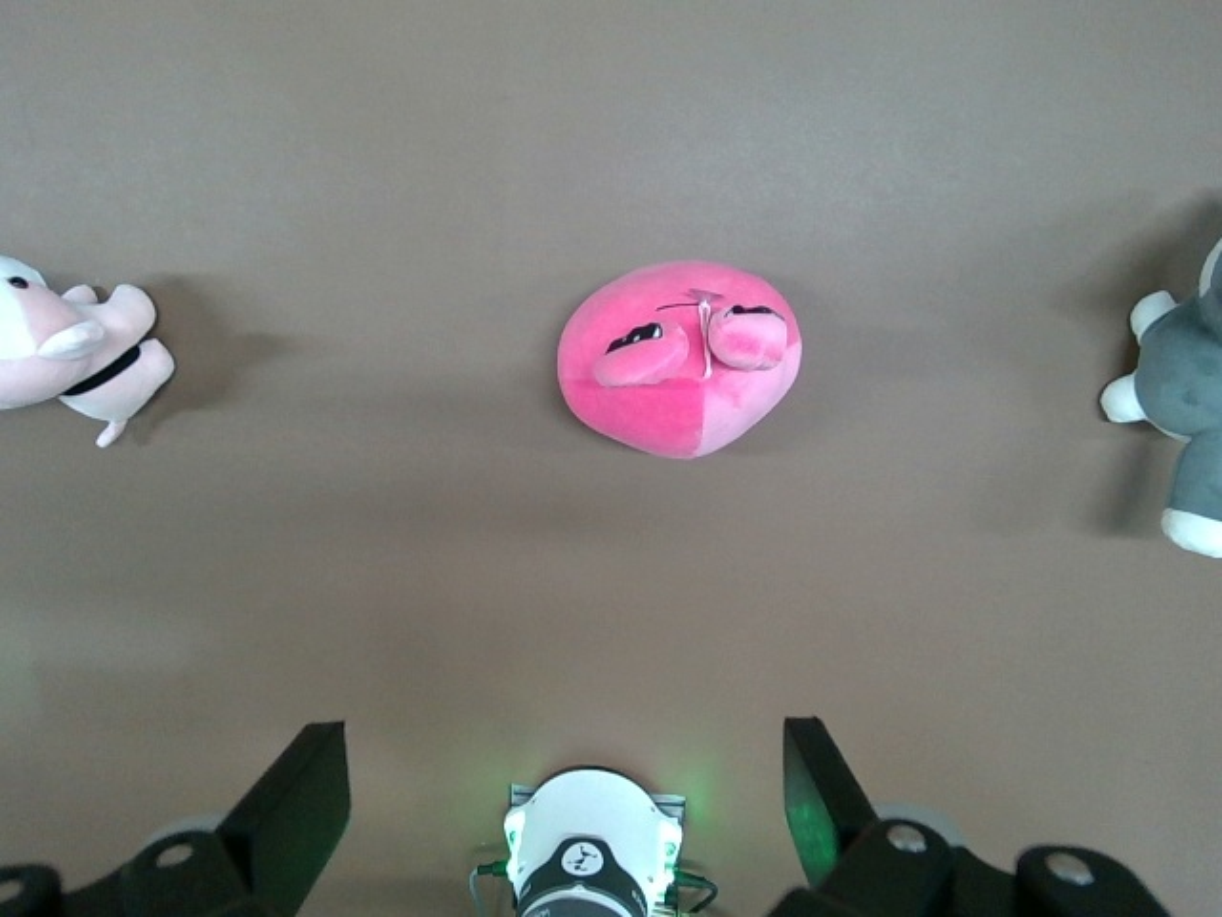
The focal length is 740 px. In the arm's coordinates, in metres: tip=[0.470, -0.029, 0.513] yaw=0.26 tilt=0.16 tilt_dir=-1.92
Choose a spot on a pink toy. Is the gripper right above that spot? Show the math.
Pink toy: pixel (680, 352)
Going straight down, the gripper lands at: (644, 412)
Offset right in the image ~ 0.025 m
Offset up in the image ~ 0.048 m
Image right, in the arm's axes = (cos(yaw), sin(yaw)) = (cos(0.26), sin(0.26)) = (0.966, 0.257)
Image up, in the arm's axes = (-sin(yaw), cos(yaw)) = (-0.257, 0.966)
Move = offset right * image right + offset up * image up = 0.025 * (0.966, 0.257) + 0.048 * (-0.257, 0.966) = (0.012, 0.053) m
New position = tip + move = (0.470, -0.029) + (0.012, 0.053) = (0.482, 0.024) m
Distance to move = sqrt(0.012**2 + 0.053**2) = 0.054 m
Lined up (within 0.02 m)? 0.054 >= 0.02, so no
